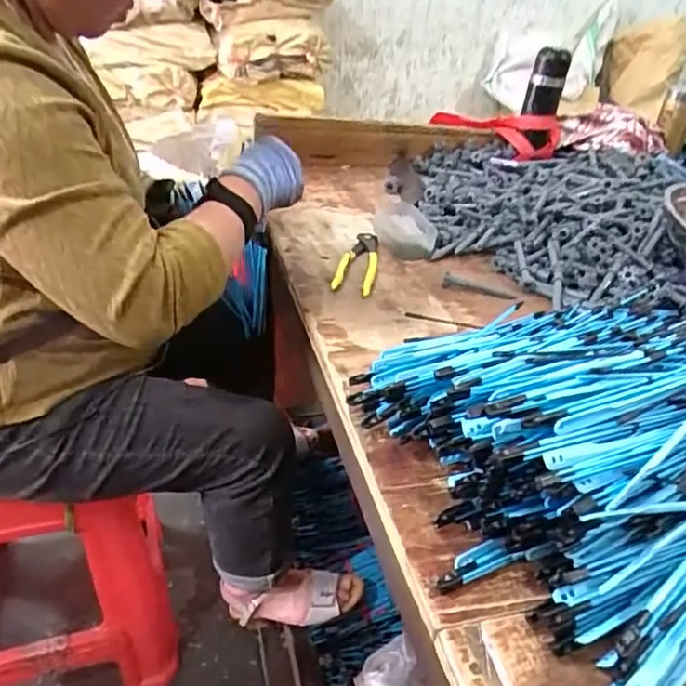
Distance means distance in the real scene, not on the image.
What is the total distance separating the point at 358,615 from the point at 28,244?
2.883ft

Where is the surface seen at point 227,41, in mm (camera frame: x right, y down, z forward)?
(-462, -1205, 2391)

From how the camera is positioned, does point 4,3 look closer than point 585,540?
No

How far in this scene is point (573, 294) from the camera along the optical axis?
0.783 m

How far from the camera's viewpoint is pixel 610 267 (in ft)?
2.591

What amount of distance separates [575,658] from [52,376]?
611 millimetres

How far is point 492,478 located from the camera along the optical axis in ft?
1.348

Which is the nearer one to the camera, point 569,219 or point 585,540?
point 585,540

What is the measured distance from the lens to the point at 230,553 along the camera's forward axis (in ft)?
2.808

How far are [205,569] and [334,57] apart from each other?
6.754 ft

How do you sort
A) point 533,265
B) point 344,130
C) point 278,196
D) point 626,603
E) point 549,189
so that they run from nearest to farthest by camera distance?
point 626,603
point 278,196
point 533,265
point 549,189
point 344,130

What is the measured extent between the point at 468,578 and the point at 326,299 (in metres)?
0.403

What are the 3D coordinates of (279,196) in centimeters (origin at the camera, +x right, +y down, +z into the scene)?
(-7.5, -17.3, 70.8)

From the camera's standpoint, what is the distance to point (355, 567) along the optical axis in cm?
116.6

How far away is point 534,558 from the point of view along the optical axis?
1.338 ft

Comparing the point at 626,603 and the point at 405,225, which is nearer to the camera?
the point at 626,603

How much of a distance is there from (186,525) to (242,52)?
6.139ft

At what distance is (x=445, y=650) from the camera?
0.366m

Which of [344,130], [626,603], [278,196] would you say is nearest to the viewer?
[626,603]

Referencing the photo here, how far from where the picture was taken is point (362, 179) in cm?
112.1

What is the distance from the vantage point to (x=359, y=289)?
2.439 ft

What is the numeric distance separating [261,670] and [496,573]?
2.912 feet

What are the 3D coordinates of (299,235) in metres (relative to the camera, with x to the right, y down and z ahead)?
(-0.062, -0.154, 0.856)
